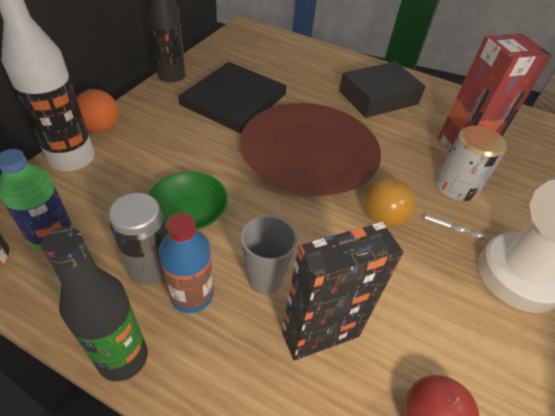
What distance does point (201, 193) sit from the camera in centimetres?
67.7

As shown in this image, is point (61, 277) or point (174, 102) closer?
point (61, 277)

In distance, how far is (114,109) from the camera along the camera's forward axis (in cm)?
74.3

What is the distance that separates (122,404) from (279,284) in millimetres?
235

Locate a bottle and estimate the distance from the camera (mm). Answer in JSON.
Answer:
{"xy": [95, 307], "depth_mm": 367}

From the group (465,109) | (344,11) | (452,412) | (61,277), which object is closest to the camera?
(61,277)

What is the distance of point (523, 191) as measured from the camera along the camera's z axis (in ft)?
2.448

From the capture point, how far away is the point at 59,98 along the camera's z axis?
606mm

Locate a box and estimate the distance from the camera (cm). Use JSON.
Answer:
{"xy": [233, 96], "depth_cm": 83.5}

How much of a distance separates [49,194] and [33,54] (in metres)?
0.190

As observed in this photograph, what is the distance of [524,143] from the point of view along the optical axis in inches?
33.09

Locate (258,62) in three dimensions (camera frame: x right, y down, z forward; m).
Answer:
(-0.043, -0.339, 0.973)

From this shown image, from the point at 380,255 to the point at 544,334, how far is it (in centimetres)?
33.9

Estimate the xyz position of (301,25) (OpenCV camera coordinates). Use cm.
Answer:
(14.5, -108.3, 247.9)

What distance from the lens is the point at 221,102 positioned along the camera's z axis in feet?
2.679

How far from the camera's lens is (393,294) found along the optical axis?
0.585 meters

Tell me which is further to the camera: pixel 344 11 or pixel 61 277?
pixel 344 11

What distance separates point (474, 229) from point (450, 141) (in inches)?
7.86

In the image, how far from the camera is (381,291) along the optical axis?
1.466ft

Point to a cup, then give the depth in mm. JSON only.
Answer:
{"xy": [267, 245], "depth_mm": 568}
